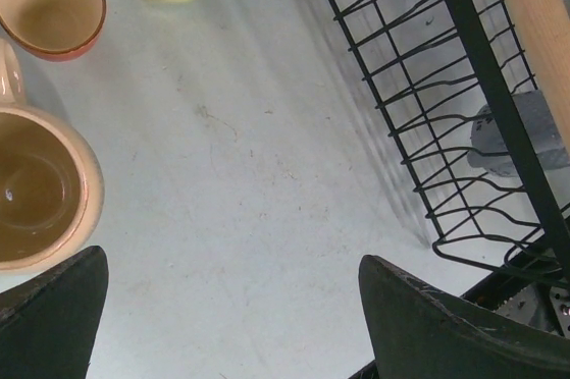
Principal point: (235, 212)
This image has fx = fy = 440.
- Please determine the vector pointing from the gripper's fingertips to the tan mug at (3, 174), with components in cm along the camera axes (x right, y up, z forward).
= (-15.7, 4.4, 14.9)
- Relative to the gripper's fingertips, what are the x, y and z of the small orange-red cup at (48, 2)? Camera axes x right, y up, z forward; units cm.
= (-12.7, 16.2, 14.8)
